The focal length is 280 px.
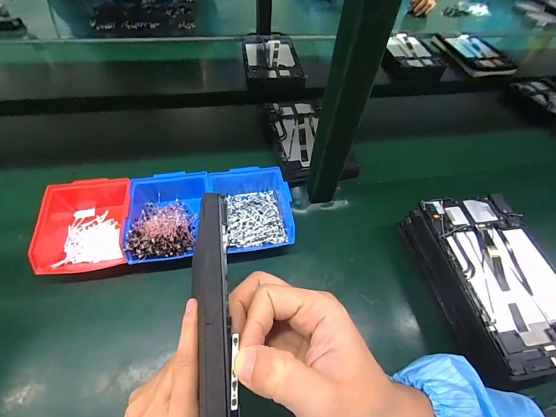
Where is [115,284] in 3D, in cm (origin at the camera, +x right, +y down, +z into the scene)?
(-24.4, 11.4, 42.2)

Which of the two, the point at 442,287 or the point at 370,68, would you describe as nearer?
the point at 370,68

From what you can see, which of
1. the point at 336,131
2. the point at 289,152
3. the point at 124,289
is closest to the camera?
the point at 336,131

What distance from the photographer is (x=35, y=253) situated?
37.5 centimetres

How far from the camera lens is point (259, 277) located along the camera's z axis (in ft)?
0.686

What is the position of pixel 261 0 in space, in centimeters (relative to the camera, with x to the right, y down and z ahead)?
(-5.0, -62.9, 84.6)

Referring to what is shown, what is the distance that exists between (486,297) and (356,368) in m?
0.300

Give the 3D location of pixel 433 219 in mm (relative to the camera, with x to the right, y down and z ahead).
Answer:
(238, 17, 428)

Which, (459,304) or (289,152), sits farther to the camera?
(289,152)

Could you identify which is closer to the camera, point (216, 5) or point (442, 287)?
point (442, 287)

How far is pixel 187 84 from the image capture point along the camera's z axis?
3.680 ft

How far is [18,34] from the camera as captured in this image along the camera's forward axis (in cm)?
86.9

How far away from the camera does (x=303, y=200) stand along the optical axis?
0.520 m

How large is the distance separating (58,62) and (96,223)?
34.88 inches

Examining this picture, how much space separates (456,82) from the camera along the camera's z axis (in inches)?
33.78

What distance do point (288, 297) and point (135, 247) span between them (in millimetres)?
278

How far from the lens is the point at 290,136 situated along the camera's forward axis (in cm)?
60.7

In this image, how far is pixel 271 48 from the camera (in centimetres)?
83.7

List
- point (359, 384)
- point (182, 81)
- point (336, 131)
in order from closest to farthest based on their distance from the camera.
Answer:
point (359, 384)
point (336, 131)
point (182, 81)

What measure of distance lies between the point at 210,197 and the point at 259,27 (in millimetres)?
904

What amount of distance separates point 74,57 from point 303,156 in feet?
3.183

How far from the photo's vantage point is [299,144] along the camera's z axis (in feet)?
1.940

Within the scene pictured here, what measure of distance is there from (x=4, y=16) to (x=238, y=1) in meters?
0.831
